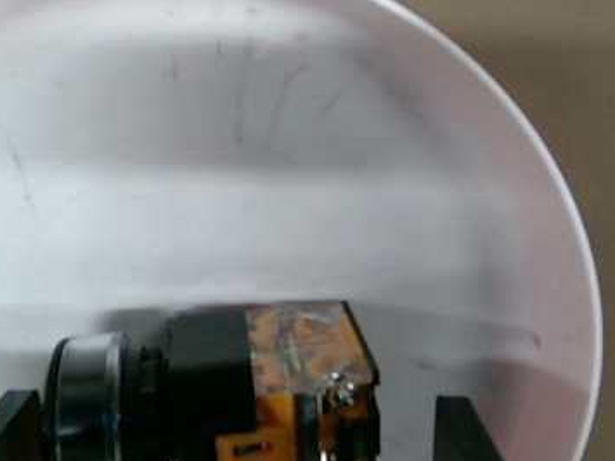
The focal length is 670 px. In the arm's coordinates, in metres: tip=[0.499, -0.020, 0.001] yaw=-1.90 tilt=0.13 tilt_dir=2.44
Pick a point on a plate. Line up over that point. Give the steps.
Plate: at (113, 134)
Where the gripper would land: (244, 411)
Offset right in the image ≈ -0.029 m
Offset up in the image ≈ 0.068 m
Image right, in the arm's axes = (cos(yaw), sin(yaw)) = (cos(-1.90), sin(-1.90)) = (-0.323, -0.946)
Image up, in the arm's axes = (-sin(yaw), cos(yaw)) = (0.946, -0.323)
Move = offset right × image right + offset up × image up = -0.029 × (-0.323, -0.946) + 0.068 × (0.946, -0.323) = (0.074, 0.005) m
New position = tip + move = (0.499, -0.020) + (0.074, 0.005) = (0.573, -0.015) m
Length of the move = √(0.074² + 0.005²) = 0.074 m
Lined up before the move (within 0.02 m)? 0.074 ≥ 0.02, so no
